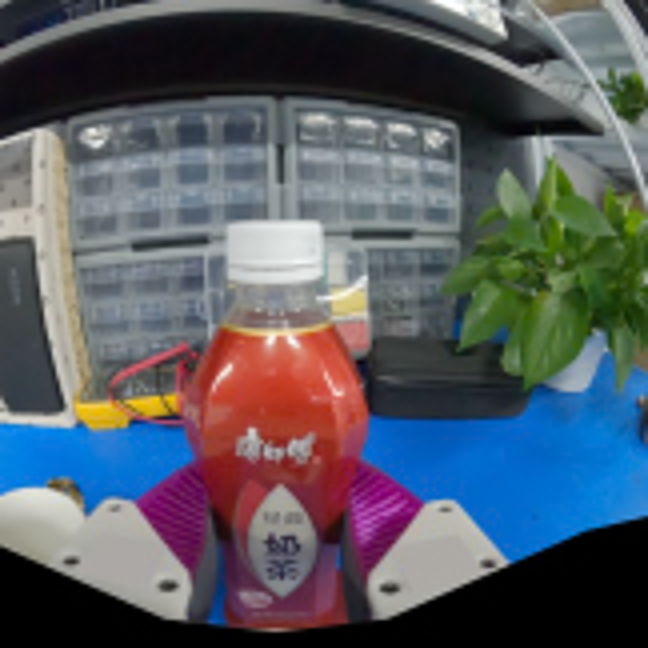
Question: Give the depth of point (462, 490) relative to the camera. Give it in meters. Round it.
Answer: 0.28

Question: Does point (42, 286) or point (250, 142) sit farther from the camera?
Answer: point (250, 142)

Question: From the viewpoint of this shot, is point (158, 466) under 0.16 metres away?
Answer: no

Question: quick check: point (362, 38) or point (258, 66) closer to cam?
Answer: point (362, 38)

